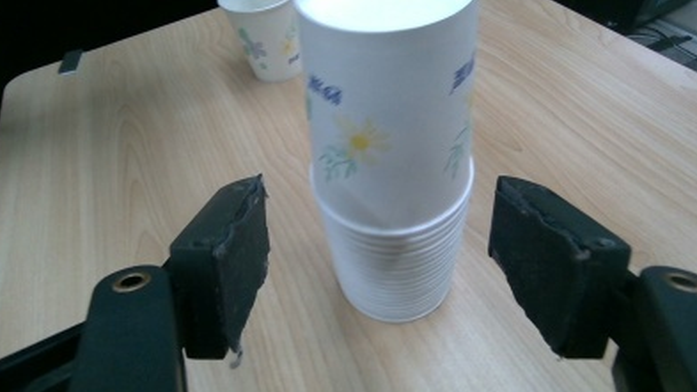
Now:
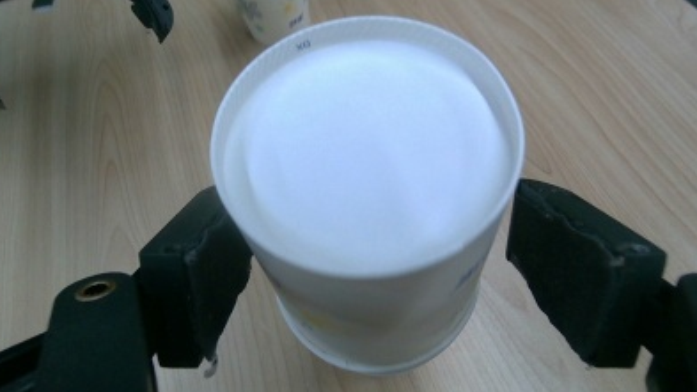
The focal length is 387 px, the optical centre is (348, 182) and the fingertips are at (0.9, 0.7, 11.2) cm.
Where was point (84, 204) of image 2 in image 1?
[111, 218]
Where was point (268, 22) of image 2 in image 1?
[271, 59]
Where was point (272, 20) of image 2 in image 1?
[274, 57]
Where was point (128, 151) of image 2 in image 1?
[151, 171]
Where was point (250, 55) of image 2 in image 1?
[256, 90]
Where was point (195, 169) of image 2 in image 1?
[214, 179]
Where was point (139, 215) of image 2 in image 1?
[164, 220]
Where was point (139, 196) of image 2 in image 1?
[163, 204]
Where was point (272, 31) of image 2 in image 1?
[274, 67]
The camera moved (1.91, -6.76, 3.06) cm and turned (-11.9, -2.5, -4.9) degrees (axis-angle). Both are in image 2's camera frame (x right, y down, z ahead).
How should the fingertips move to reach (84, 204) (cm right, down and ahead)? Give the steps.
In image 1: (111, 218)
Lens distortion: small
With the camera's turn undone = (111, 218) rotated by (11.9, 2.5, 4.9) degrees = (133, 118)
Disparity in y = 118 − 204 = -86 px
Pixels from centre = 118 − 182 = -64 px
Depth = (focal length × move down − pixels from centre × move ahead) / disparity = (387 × (-6.76) − (-64) × 3.06) / (-86) = (-2616.12 − (-195.84)) / (-86) = -2420.28 / (-86) = 28.1 cm
Right of the camera ≈ -19.4 cm
Down from the camera ≈ 1.7 cm
Offset = (right, down, depth) − fingertips = (-19.4, 1.7, 28.1) − (0.9, 0.7, 11.2) = (-20.3, 1.0, 16.9) cm
Between the fingers? no
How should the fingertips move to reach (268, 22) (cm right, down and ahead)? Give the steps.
In image 1: (271, 59)
Lens distortion: small
With the camera's turn undone = (271, 59) rotated by (11.9, 2.5, 4.9) degrees = (297, -42)
Disparity in y = -42 − 22 = -64 px
Pixels from centre = -42 − 182 = -224 px
Depth = (focal length × move down − pixels from centre × move ahead) / disparity = (387 × (-6.76) − (-224) × 3.06) / (-64) = (-2616.12 − (-685.44)) / (-64) = -1930.68 / (-64) = 30.2 cm
Right of the camera = (x − centre x) × depth / focal length = (268 − 348) × 30.2 / 387 = -6.2 cm
Down from the camera = (y − centre y) × depth / focal length = (22 − 182) × 30.2 / 387 = -12.5 cm
Offset = (right, down, depth) − fingertips = (-6.2, -12.5, 30.2) − (0.9, 0.7, 11.2) = (-7.1, -13.2, 19.0) cm
Between the fingers? no
